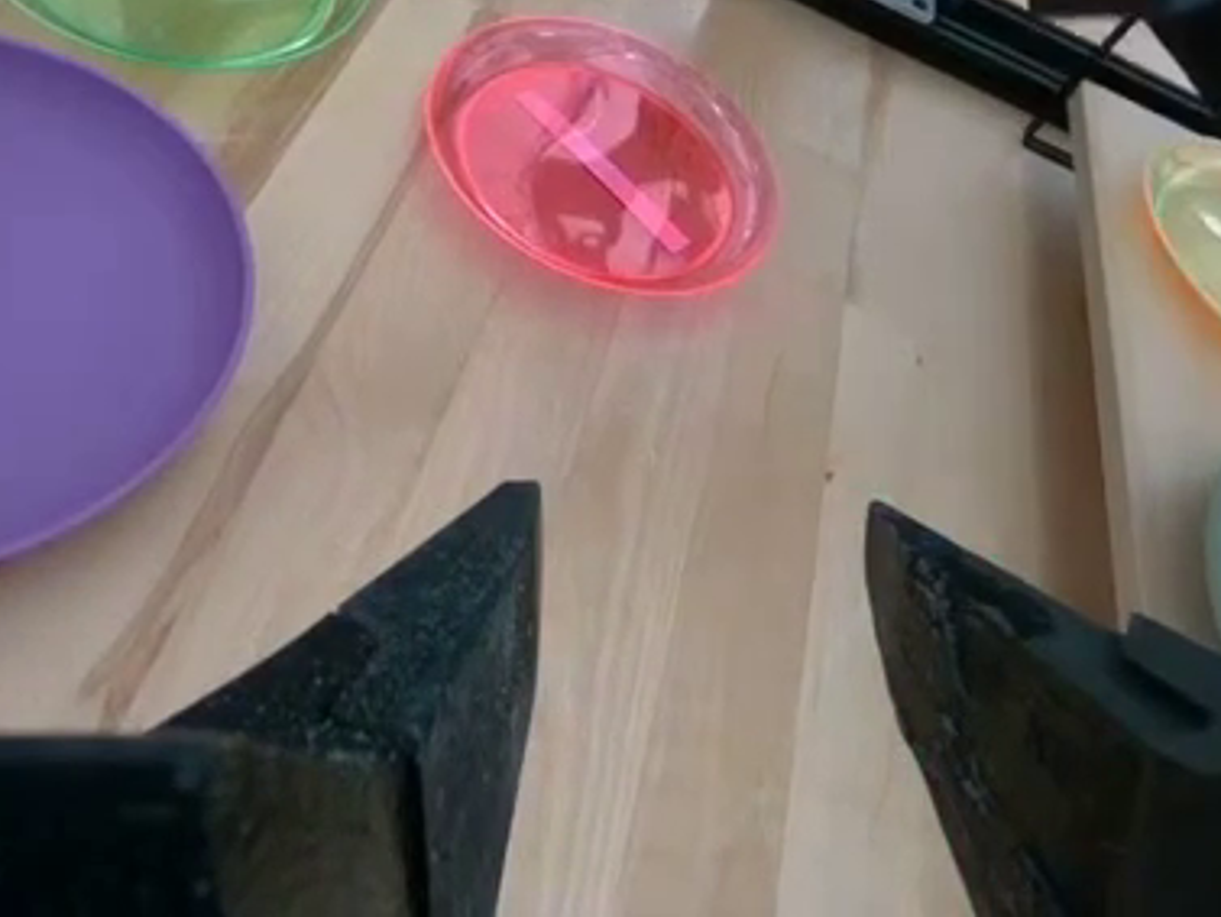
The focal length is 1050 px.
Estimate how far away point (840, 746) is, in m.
0.328
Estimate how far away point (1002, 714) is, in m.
0.076
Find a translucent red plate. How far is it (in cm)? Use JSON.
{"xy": [594, 150], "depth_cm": 44.8}
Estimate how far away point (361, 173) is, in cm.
40.0
